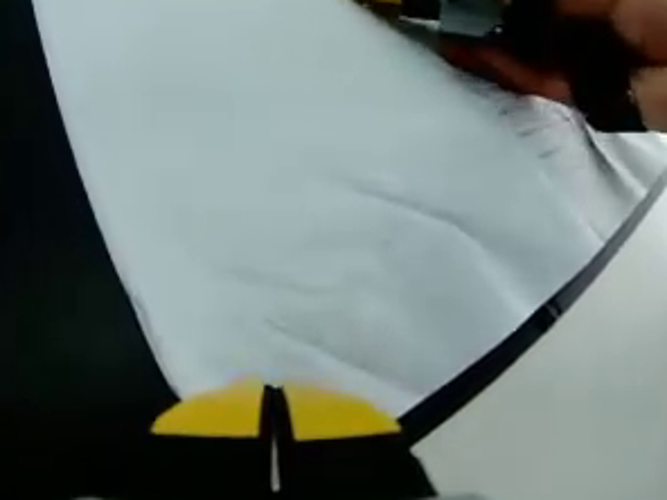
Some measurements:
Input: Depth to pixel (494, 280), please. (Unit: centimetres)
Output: 17.3
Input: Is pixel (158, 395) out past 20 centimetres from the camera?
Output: No
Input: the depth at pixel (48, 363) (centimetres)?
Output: 11.2
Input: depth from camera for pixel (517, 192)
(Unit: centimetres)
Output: 20.4
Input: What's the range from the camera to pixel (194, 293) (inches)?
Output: 5.4
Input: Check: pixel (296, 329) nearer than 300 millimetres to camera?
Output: Yes
